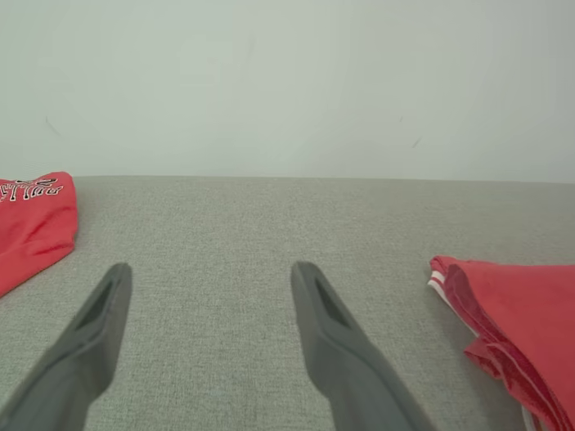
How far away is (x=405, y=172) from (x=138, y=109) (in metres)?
0.438

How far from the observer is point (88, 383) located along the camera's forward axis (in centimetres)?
7.0

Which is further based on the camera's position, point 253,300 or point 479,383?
point 253,300

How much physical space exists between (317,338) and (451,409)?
0.182 meters

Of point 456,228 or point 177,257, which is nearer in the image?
point 177,257

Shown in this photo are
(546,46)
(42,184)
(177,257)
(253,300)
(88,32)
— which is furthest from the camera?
(546,46)

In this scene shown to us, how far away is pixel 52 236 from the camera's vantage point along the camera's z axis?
0.312 m

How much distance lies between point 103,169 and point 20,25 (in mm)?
234

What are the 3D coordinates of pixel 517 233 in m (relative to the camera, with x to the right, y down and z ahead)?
(0.204, 0.018, 0.398)

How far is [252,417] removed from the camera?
0.670 ft

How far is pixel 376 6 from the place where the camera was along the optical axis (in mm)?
588

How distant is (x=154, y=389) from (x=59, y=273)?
0.469 feet

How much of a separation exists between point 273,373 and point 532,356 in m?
0.132

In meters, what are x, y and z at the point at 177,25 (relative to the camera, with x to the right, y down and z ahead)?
(-0.153, -0.265, 0.560)

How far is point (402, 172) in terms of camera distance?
701mm

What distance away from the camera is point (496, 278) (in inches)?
10.37

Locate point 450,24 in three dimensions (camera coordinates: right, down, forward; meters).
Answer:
(0.214, -0.257, 0.611)

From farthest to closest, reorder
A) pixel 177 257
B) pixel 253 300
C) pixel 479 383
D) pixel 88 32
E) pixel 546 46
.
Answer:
pixel 546 46 → pixel 88 32 → pixel 177 257 → pixel 253 300 → pixel 479 383

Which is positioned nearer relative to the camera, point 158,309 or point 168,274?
point 158,309

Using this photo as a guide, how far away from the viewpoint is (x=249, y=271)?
305 mm

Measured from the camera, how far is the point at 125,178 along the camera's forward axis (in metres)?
0.471

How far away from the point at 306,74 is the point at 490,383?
48.5 centimetres

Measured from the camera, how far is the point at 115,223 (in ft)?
1.170
